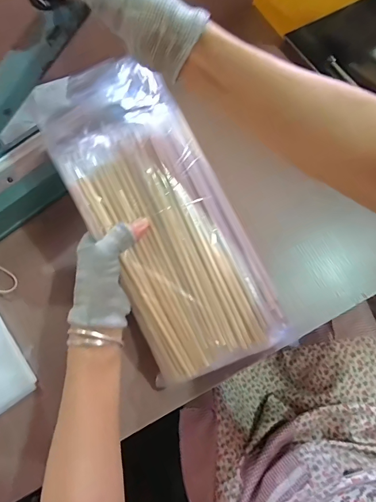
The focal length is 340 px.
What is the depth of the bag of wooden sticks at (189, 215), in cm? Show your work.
Opposite edges: (85, 71), (233, 361)
Actual size: about 35.1 cm
Size in the image = sqrt((233 - 85)^2 + (361 - 71)^2) = 326 px
Depth = focal length * actual size / size in the image = 340 * 35.1 / 326 = 36.6 cm
